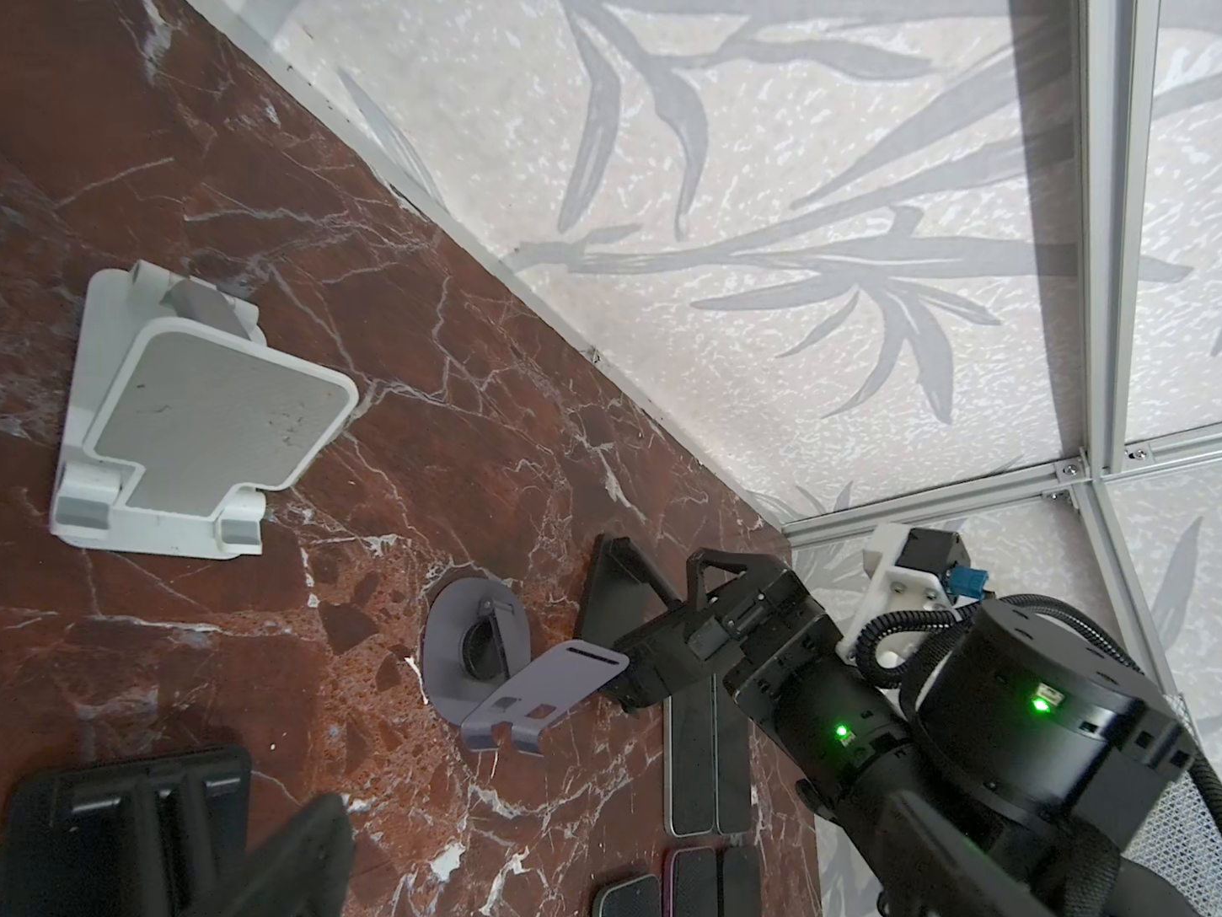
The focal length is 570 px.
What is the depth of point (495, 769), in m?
0.341
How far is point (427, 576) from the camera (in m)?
0.333
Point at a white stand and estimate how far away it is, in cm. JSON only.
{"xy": [195, 411], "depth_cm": 19.2}
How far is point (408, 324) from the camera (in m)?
0.361
